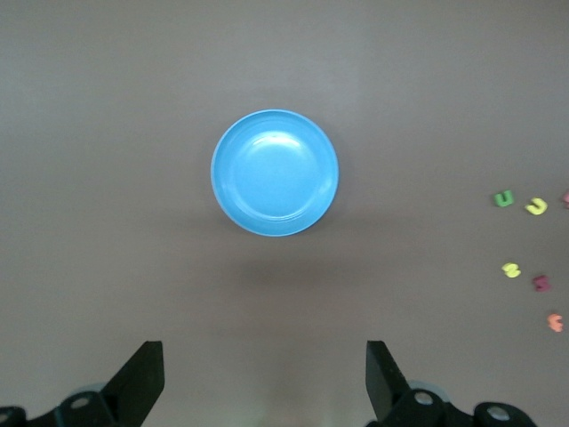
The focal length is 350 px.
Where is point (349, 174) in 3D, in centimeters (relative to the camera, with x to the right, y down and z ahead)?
(10.1, -6.9, 55.8)

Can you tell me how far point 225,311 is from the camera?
2.016 feet

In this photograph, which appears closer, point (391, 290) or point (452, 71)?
point (452, 71)

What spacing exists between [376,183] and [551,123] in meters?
0.28

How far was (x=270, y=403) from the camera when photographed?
2.132ft

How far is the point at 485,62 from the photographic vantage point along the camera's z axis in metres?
0.52

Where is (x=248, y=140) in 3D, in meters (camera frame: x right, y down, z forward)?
(-0.062, -0.121, 0.547)

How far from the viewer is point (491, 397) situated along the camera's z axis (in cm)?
63.1

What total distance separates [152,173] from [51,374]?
44.6 cm

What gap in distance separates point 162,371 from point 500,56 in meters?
0.61

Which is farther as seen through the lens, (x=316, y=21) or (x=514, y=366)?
(x=514, y=366)

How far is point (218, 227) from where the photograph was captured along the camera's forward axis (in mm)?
583

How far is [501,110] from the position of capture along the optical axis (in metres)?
0.53

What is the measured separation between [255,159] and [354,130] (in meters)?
0.16

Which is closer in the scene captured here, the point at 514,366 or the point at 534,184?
the point at 534,184

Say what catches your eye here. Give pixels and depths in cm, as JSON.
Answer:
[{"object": "blue plate", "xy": [276, 173], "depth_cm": 55.7}]

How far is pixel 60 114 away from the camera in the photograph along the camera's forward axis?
0.55 meters

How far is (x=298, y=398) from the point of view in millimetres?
644
